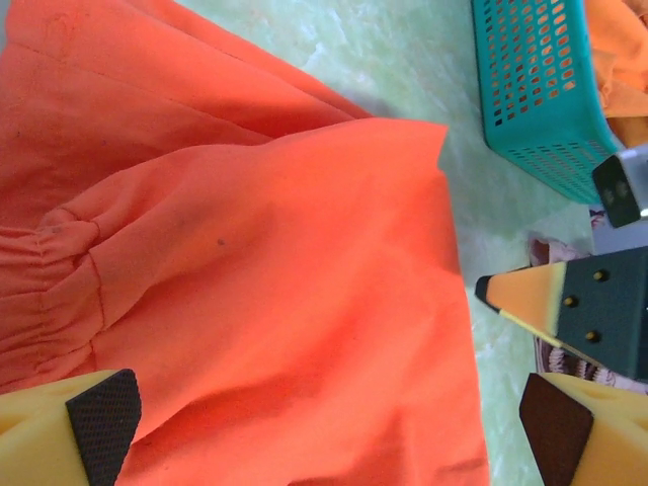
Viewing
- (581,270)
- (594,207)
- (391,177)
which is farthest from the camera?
(594,207)

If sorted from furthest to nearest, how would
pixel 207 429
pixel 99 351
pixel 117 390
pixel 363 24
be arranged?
1. pixel 363 24
2. pixel 207 429
3. pixel 99 351
4. pixel 117 390

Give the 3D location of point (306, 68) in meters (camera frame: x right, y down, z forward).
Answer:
(-0.011, -0.108, 0.245)

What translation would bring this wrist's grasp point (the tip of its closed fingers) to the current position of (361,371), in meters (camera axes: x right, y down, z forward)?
(0.019, 0.037, 0.111)

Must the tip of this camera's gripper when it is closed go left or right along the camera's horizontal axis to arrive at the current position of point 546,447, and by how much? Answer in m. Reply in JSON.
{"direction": "right", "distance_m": 0.046}

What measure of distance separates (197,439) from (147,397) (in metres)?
0.030

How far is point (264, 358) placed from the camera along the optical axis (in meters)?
0.170

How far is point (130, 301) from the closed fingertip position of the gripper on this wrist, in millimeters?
80

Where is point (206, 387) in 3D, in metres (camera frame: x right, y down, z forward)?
(-0.045, 0.055, 0.150)

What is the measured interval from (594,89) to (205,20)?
11.33 inches

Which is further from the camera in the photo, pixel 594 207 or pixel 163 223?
pixel 594 207

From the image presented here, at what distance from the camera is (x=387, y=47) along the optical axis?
0.310m

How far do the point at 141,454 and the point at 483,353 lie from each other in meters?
0.277

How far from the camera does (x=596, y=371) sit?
0.374 m

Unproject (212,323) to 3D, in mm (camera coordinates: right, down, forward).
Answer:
(-42, 30, 150)

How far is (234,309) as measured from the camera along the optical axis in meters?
0.156

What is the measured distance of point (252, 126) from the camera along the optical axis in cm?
19.4

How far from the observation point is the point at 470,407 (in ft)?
0.808

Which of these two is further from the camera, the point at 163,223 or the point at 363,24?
the point at 363,24

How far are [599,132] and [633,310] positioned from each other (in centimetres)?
19.6

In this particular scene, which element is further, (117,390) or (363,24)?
(363,24)

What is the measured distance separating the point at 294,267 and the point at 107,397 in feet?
0.344

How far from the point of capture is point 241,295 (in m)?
0.159

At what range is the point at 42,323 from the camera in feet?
0.401

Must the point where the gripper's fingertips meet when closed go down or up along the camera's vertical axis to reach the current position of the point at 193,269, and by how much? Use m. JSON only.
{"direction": "up", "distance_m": 0.019}

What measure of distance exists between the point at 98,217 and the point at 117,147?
0.100 feet

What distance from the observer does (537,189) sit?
478mm
